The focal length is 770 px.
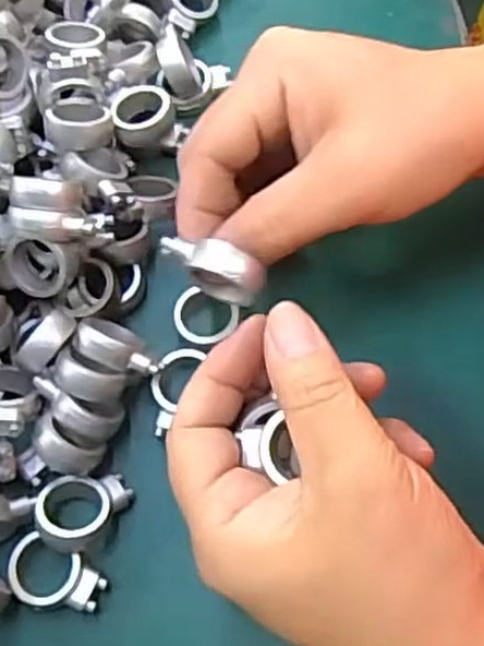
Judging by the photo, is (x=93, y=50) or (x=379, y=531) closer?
(x=379, y=531)

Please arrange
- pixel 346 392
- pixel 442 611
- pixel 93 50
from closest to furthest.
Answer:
pixel 442 611, pixel 346 392, pixel 93 50

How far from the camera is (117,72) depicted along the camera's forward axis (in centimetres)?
32.2

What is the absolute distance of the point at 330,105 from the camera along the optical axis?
0.774 feet

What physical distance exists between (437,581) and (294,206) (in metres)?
0.11

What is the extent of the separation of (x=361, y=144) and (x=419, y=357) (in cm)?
9.6

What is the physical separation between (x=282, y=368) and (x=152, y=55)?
0.18 m

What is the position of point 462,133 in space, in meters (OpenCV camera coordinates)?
(0.069, -0.059, 0.240)

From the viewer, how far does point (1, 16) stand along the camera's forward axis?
0.32 m

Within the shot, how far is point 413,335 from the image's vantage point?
29.6cm

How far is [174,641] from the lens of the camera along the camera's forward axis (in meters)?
0.26

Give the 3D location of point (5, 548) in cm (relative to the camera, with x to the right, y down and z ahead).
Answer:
(-8.5, 8.1, 27.6)

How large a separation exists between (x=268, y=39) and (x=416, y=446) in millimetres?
134

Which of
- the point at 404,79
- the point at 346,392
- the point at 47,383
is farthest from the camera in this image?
the point at 47,383

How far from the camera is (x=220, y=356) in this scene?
23.1cm

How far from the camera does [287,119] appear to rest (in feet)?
0.79

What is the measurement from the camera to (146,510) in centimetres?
28.0

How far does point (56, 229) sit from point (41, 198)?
0.041 ft

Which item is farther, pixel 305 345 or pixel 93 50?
pixel 93 50

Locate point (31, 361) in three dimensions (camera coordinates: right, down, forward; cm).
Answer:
(-7.6, 1.4, 27.7)

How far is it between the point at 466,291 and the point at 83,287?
151 mm

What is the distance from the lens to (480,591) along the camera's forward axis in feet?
0.64

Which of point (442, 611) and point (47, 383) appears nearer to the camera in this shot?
point (442, 611)
